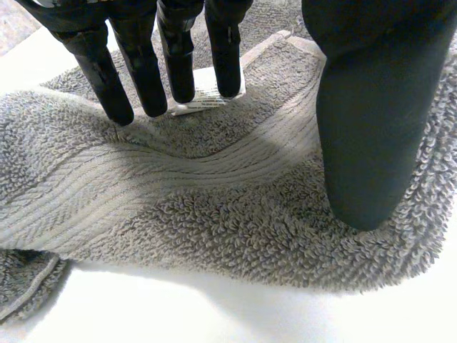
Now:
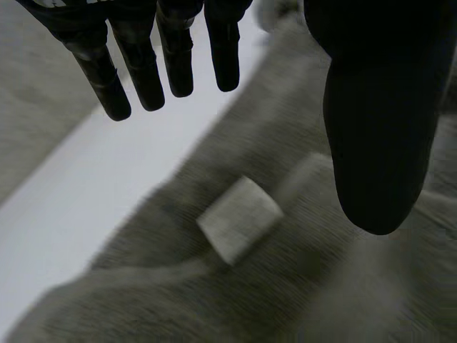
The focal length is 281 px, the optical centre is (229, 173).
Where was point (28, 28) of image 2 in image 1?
out of view
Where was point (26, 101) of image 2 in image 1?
out of view
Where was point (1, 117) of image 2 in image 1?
out of view
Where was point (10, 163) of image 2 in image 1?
out of view
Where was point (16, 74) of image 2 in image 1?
out of view
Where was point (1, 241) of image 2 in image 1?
out of view
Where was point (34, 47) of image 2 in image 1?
out of view
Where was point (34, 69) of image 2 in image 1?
out of view
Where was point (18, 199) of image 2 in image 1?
out of view
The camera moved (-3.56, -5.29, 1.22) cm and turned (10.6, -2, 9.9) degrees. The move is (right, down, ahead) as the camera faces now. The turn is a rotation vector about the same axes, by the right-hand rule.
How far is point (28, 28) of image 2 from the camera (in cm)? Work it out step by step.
Same point in image 1: out of view, so can't triangulate
Depth ≈ 54.8 cm
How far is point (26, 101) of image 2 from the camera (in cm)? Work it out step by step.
Same point in image 1: out of view, so can't triangulate
Depth ≈ 55.7 cm
